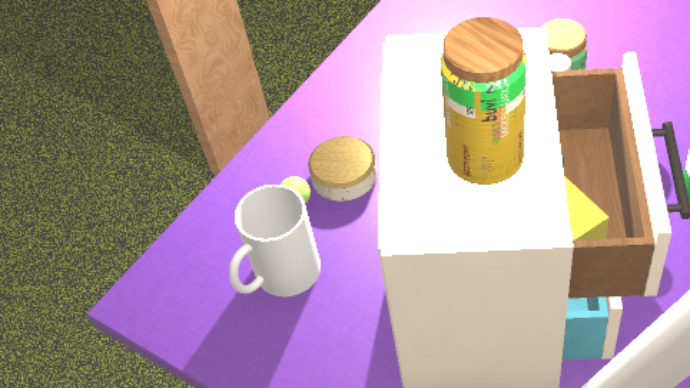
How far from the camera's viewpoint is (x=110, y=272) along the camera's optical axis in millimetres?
2385

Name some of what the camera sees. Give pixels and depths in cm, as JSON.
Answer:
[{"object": "mug", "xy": [279, 256], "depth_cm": 107.8}]

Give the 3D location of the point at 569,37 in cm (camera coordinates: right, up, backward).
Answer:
(27.4, 19.1, -117.0)

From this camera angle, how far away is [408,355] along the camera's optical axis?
0.974 m

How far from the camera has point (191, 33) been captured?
2195mm

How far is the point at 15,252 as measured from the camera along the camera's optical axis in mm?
2462

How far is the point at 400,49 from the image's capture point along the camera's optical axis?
99.1 cm

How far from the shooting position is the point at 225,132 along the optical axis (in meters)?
2.451

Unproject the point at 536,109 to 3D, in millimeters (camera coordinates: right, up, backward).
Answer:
(183, 81, -917)

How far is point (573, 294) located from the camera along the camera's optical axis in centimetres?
92.0

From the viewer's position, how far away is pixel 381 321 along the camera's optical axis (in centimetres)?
110.3
